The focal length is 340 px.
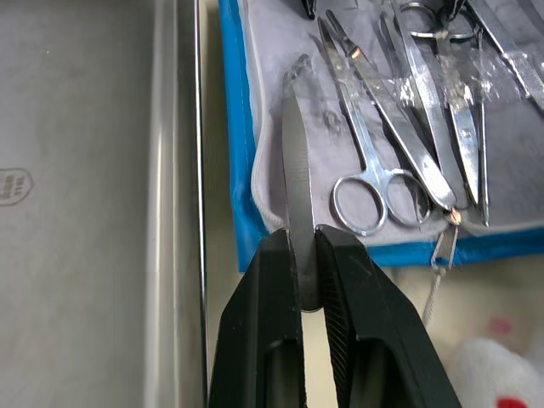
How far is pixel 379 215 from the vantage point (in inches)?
5.55

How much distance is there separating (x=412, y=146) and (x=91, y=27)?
200 mm

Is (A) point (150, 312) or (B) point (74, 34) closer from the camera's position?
(A) point (150, 312)

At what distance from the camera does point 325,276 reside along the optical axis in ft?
0.276

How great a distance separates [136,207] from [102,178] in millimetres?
26

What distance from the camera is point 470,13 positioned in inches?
7.28

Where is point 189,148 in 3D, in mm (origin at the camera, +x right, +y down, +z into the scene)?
(-42, -27, 168)

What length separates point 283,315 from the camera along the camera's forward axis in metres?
0.062

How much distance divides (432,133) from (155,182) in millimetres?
136

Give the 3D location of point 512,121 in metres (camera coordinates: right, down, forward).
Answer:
(0.118, -0.040, 0.161)

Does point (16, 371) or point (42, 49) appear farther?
point (42, 49)

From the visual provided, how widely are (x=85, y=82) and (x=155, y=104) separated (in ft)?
0.157

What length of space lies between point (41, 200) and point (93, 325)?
71 mm

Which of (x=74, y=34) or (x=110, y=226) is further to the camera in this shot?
(x=74, y=34)

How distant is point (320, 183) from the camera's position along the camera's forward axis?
14.3cm

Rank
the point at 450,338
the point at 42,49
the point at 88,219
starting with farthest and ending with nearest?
the point at 42,49 > the point at 88,219 > the point at 450,338

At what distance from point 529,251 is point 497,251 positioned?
0.014 metres

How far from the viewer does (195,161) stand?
16.4cm

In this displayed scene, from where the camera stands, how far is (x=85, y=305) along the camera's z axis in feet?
0.487

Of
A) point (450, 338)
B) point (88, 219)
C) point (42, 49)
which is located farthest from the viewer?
point (42, 49)

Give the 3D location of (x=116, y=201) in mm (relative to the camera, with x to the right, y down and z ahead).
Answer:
(-77, -1, 164)

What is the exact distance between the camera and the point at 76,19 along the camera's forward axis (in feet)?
0.675

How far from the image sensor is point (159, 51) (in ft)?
0.627
